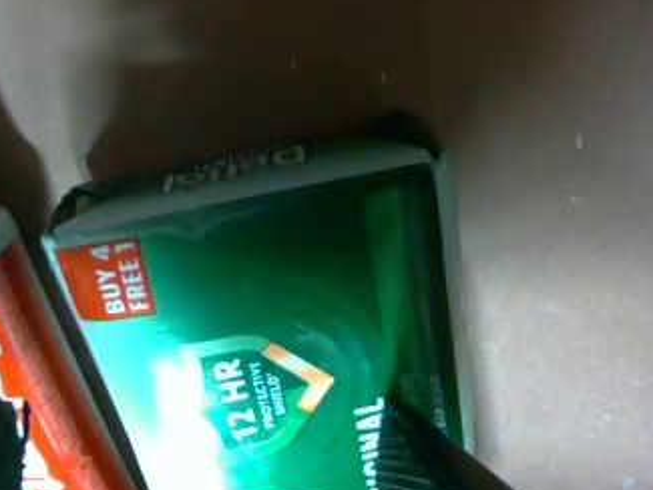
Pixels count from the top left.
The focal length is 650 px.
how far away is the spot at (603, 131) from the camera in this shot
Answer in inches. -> 4.2 inches
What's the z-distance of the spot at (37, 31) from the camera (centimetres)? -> 9.2 centimetres
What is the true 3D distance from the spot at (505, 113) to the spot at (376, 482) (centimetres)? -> 5.9 centimetres
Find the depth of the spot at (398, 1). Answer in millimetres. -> 96 millimetres
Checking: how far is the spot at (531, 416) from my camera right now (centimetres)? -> 13.1 centimetres
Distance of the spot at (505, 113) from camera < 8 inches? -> yes
